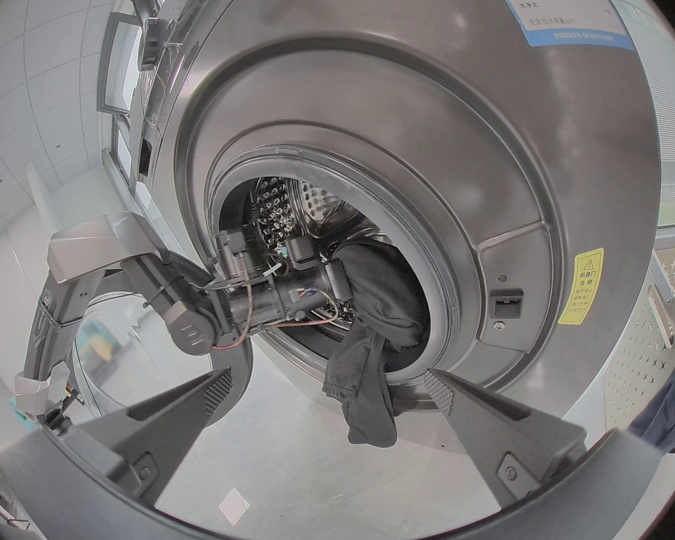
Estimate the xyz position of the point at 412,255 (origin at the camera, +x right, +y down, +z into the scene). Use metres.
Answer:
(0.048, -0.009, 0.131)

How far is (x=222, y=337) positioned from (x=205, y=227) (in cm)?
16.4

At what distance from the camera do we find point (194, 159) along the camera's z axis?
7.15 inches

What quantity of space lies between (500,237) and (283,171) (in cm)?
14.3

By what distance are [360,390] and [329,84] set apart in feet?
1.04

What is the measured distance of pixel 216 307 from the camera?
20.0cm

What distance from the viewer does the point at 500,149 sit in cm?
7.1

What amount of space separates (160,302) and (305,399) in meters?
0.60

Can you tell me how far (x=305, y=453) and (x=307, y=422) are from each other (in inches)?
3.76

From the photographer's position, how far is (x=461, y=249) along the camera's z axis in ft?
0.38

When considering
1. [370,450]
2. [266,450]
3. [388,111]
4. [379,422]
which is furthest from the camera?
[266,450]

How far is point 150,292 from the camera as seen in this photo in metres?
0.17

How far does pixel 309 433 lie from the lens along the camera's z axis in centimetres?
50.9

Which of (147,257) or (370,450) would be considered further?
(370,450)

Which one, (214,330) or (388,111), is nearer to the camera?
(388,111)

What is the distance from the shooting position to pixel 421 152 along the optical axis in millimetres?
94

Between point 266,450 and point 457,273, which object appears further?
point 266,450

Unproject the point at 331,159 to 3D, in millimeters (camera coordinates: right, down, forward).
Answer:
(-3, -67, 117)

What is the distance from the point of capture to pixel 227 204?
0.682ft

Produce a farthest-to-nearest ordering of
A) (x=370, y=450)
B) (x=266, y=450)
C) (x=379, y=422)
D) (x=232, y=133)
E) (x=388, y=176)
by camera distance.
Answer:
(x=266, y=450) → (x=370, y=450) → (x=379, y=422) → (x=232, y=133) → (x=388, y=176)

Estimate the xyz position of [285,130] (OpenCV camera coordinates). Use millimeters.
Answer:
(-34, -94, 121)

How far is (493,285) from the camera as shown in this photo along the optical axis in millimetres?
115

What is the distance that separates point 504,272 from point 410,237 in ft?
0.20
